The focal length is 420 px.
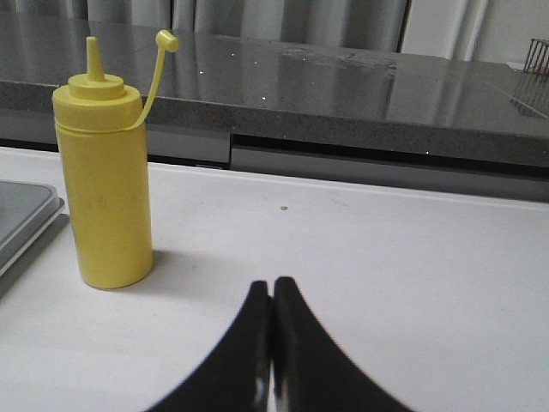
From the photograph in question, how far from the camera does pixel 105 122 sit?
0.972ft

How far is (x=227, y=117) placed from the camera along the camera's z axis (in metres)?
0.56

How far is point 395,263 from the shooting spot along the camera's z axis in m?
0.43

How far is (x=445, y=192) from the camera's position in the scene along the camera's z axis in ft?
1.96

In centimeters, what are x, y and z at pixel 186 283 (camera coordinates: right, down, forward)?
(-7.7, 7.9, 38.1)

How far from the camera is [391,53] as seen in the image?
1.04 meters

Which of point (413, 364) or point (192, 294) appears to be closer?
point (413, 364)

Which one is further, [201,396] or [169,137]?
[169,137]

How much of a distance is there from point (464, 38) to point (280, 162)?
0.71m

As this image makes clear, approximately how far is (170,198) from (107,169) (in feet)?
0.67

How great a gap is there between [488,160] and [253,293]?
53.6 cm

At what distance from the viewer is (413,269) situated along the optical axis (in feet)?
1.40

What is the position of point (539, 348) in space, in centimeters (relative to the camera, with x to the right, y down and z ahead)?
(21.8, 12.4, 34.7)

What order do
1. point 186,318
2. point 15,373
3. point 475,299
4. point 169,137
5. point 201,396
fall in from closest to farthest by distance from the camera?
point 201,396
point 15,373
point 186,318
point 475,299
point 169,137

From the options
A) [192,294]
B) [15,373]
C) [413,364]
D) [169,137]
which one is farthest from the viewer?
[169,137]

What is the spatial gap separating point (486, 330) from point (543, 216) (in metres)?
0.27

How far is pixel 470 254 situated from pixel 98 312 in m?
0.37

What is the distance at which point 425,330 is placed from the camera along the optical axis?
0.35 meters

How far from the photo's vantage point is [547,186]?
0.59m

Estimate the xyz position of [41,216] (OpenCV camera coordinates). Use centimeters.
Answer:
(-21.5, 1.9, 39.8)

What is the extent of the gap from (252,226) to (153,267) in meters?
0.12

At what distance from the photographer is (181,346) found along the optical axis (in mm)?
321

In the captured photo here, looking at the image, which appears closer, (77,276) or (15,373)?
(15,373)
